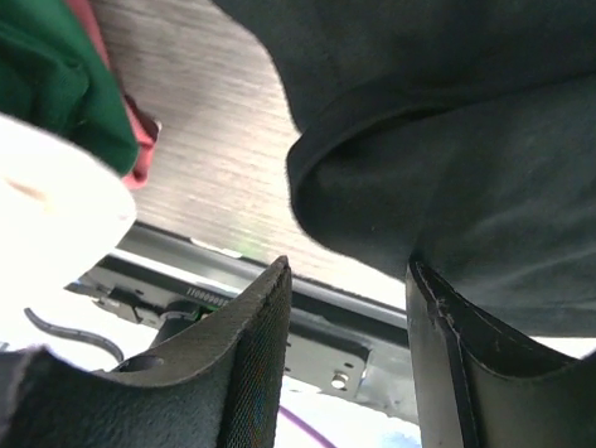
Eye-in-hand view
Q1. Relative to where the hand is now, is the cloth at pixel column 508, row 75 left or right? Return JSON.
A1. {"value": "right"}

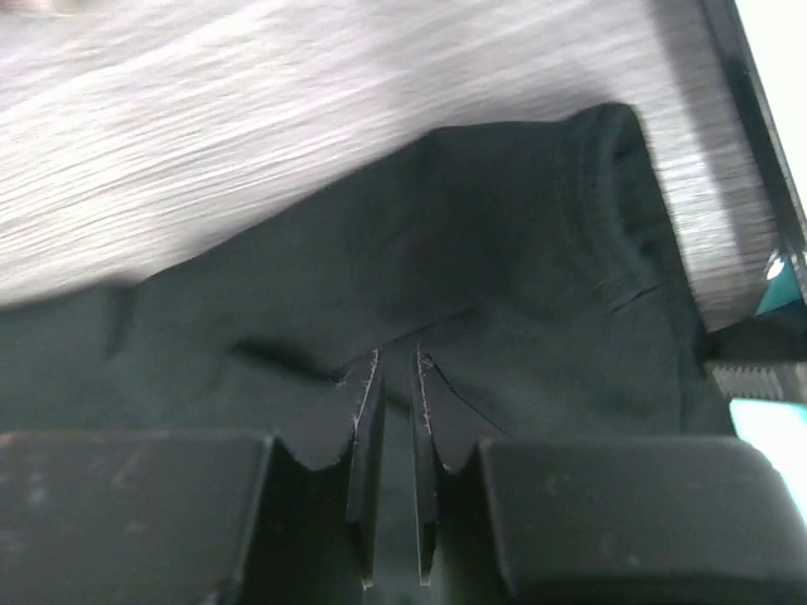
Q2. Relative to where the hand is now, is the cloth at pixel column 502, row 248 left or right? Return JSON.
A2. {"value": "right"}

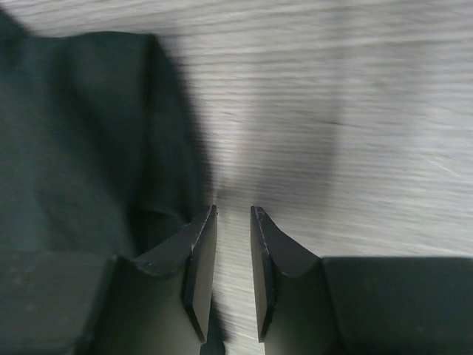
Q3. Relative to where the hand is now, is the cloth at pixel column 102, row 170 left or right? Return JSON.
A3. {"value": "left"}

